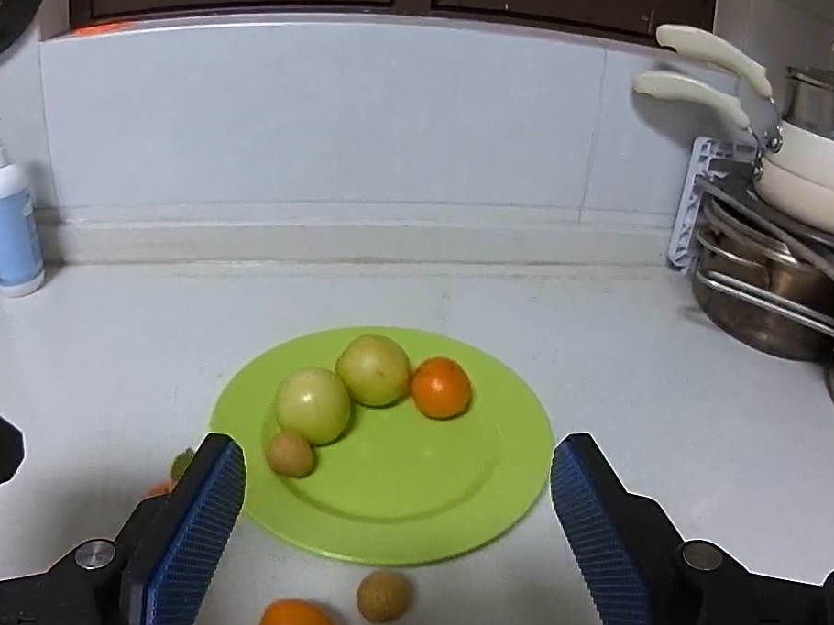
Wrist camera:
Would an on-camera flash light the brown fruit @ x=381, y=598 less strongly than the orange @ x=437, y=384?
no

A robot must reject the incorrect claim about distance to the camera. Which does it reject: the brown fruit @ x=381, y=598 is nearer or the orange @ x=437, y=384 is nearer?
the orange is nearer

